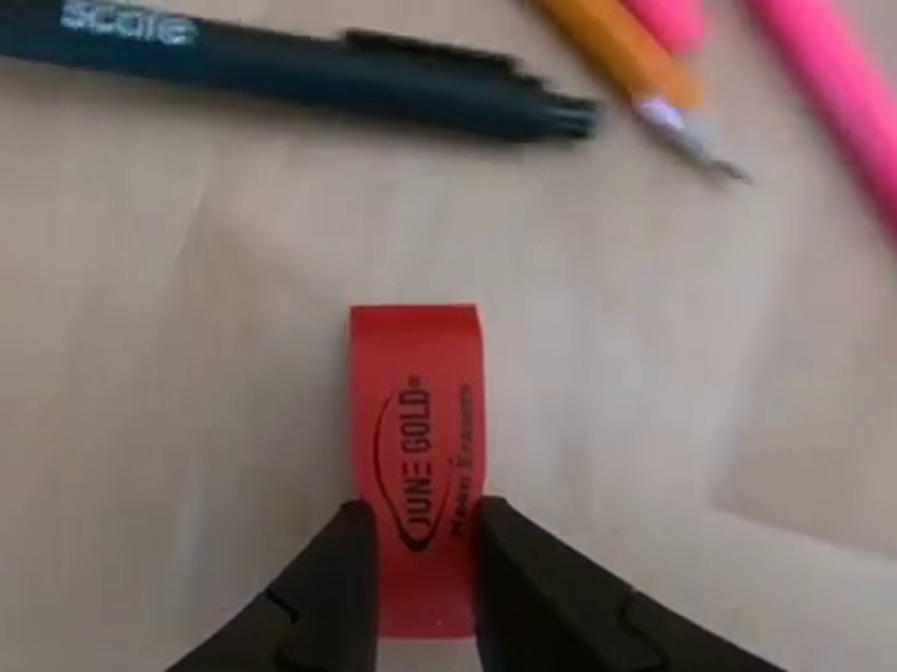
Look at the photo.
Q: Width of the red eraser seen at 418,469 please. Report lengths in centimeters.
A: 1.8 cm
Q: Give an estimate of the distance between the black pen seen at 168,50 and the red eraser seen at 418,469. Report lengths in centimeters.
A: 7.3 cm
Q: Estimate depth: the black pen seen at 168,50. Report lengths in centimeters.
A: 10.9 cm
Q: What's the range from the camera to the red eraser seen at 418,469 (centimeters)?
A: 10.0 cm
